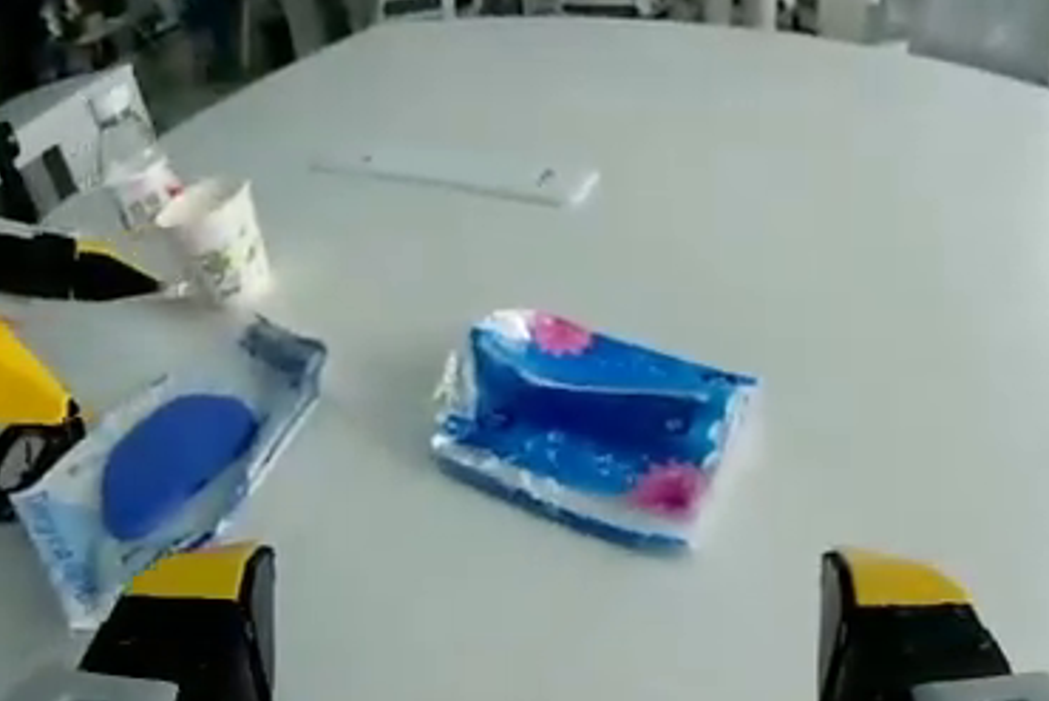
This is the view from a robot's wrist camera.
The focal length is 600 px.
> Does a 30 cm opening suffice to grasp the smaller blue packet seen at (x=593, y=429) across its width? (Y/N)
Y
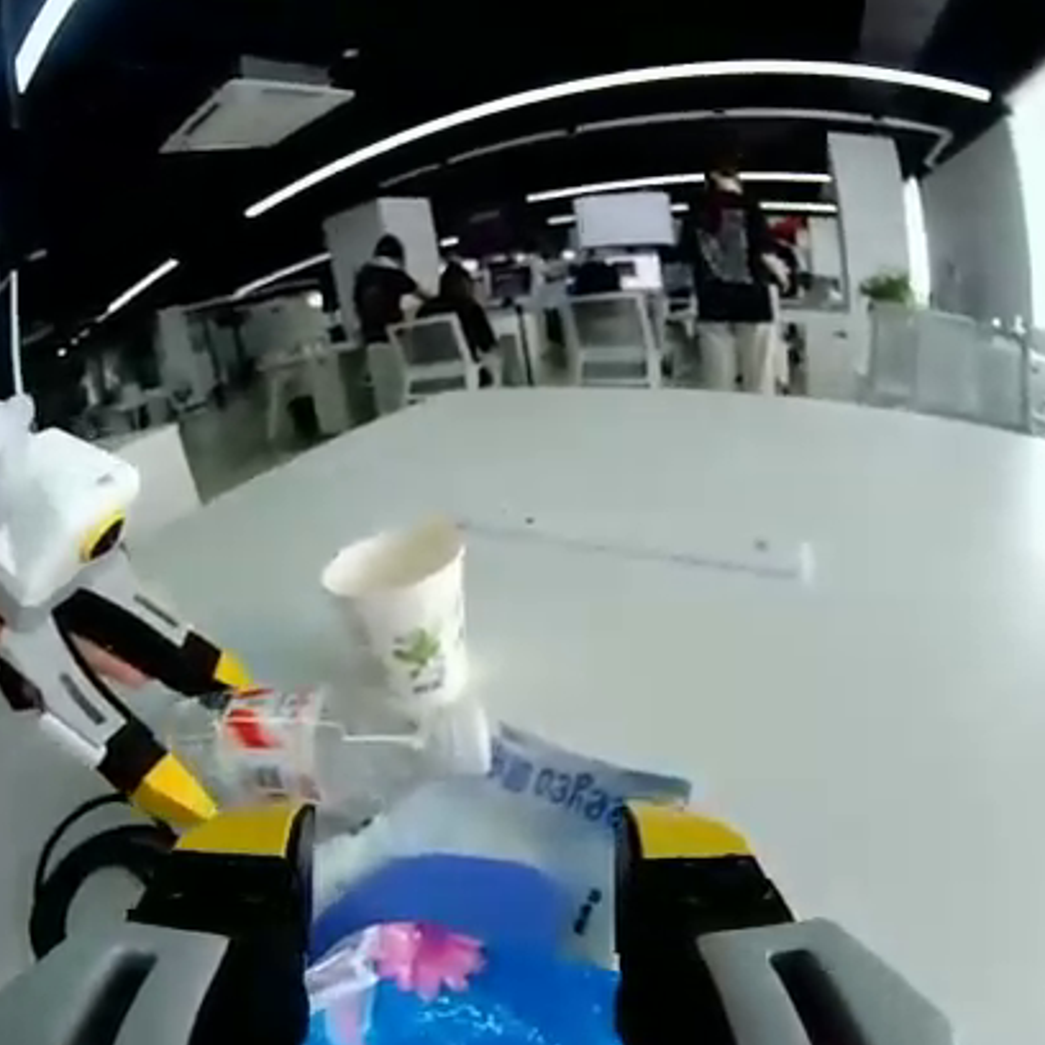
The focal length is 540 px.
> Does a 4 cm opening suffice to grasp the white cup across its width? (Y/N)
N
